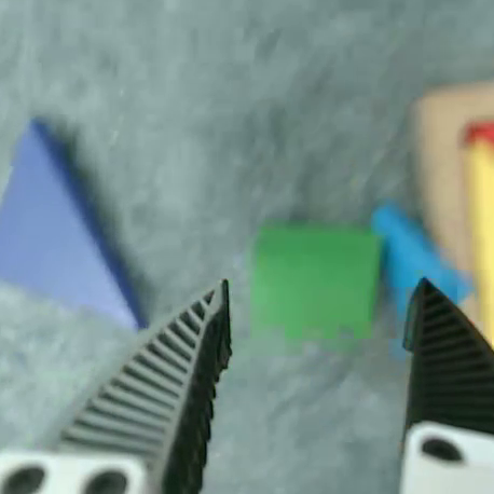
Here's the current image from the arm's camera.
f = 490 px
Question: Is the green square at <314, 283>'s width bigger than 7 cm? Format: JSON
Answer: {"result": false}

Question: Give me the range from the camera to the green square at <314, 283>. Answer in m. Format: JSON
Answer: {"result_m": 0.126}

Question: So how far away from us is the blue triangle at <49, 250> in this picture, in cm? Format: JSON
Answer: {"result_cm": 12.4}

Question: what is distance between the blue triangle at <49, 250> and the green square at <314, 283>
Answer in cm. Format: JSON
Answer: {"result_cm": 6.8}

